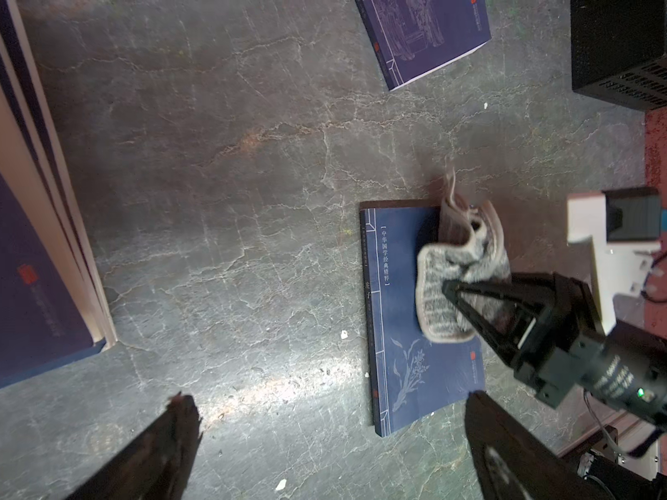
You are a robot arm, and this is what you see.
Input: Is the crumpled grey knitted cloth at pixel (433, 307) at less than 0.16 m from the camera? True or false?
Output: False
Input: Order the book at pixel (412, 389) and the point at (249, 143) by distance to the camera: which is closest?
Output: The closer one is the point at (249, 143).
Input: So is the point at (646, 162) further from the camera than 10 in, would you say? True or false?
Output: True
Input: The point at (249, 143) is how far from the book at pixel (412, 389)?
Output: Somewhere around 244 mm.
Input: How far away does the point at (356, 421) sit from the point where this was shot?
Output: Maybe 250 mm.
